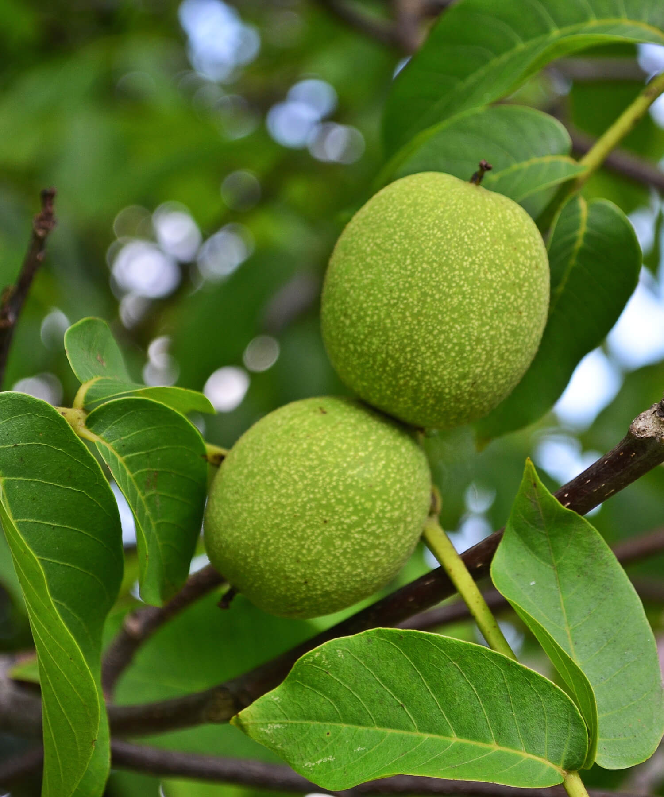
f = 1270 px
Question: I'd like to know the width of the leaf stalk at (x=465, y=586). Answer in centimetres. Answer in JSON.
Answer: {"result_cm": 0.3}

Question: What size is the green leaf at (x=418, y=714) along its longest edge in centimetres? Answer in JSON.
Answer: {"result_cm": 6.1}

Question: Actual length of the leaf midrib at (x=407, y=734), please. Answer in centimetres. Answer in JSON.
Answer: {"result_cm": 5.8}

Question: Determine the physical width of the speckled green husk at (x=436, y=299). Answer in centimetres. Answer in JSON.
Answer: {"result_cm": 4.6}

